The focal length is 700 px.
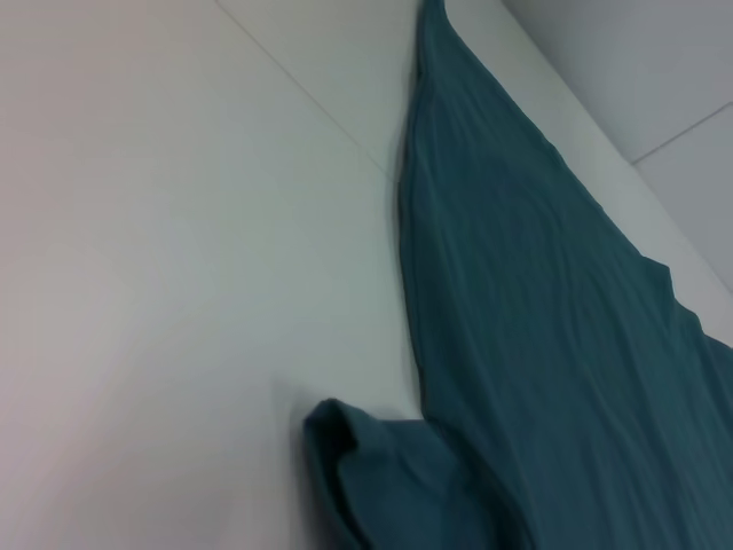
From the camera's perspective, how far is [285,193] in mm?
272

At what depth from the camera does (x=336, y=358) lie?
0.798ft

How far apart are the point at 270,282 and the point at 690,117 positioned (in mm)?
849

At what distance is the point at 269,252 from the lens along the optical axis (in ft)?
0.80

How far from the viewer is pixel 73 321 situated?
17.0cm

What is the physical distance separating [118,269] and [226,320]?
1.43 inches

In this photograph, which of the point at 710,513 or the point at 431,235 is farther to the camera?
the point at 710,513

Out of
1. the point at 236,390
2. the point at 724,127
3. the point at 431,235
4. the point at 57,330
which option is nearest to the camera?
the point at 57,330

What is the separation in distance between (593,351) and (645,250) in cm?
34.0

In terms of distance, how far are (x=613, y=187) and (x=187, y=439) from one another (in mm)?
712

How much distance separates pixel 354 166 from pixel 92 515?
0.21 meters

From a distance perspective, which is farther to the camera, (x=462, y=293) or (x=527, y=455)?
(x=462, y=293)

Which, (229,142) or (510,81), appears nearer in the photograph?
(229,142)

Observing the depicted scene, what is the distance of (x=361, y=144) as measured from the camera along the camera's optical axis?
13.67 inches

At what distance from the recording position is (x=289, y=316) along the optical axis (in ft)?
0.77

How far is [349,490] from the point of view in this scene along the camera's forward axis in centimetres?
21.1

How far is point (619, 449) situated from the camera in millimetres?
400

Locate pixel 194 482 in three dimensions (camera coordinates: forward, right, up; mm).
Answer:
(173, -40, -50)

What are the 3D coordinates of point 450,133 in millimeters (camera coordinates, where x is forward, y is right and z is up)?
(441, 58, 93)

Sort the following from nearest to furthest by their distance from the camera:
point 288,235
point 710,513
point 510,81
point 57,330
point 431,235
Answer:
point 57,330, point 288,235, point 431,235, point 710,513, point 510,81

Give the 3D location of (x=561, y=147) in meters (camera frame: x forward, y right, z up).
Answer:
(0.688, 0.199, 0.131)

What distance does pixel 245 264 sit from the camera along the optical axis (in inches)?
9.11

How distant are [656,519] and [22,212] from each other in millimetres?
362
